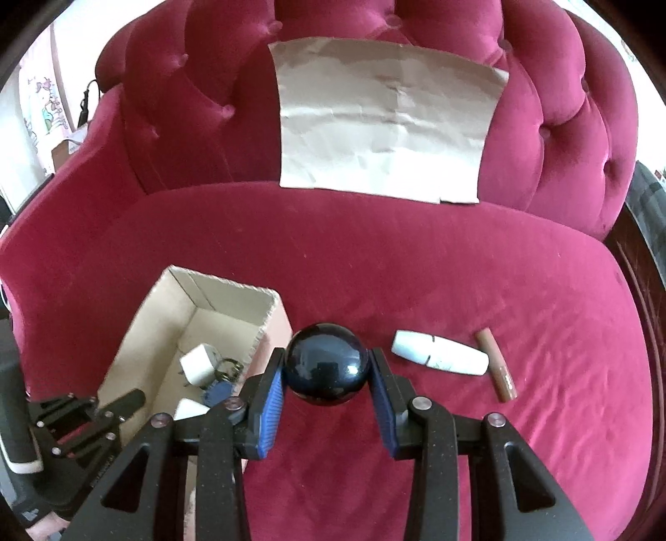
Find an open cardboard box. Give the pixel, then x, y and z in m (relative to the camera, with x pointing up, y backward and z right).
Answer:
(145, 333), at (-0.040, -0.184, -0.163)

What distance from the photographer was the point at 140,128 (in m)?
0.357

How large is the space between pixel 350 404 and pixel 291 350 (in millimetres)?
122

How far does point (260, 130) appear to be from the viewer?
34.7 centimetres

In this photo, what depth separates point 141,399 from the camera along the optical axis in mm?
171

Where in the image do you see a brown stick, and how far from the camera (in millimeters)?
(496, 366), 188 millimeters

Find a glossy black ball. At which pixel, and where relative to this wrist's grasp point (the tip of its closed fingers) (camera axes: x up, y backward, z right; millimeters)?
[326, 368], offset (5, 31, -2)

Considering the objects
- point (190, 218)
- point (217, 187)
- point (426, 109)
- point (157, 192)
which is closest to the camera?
point (426, 109)

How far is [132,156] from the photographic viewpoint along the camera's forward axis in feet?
1.317

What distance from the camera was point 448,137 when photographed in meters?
0.296

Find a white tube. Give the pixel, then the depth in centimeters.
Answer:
[439, 353], 19.3 centimeters

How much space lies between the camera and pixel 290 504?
0.151 metres

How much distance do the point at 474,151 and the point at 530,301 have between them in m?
0.231

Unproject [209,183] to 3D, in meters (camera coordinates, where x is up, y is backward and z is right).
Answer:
(0.206, -0.436, -0.234)

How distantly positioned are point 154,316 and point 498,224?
0.437m

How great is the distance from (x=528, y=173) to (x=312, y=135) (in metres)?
0.354

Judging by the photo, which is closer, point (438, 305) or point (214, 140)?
point (438, 305)

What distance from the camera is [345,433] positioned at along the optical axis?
18.5 centimetres

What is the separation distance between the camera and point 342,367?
0.324 feet

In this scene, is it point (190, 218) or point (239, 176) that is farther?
point (239, 176)

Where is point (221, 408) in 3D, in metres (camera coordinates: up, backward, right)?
(-0.039, -0.072, -0.035)
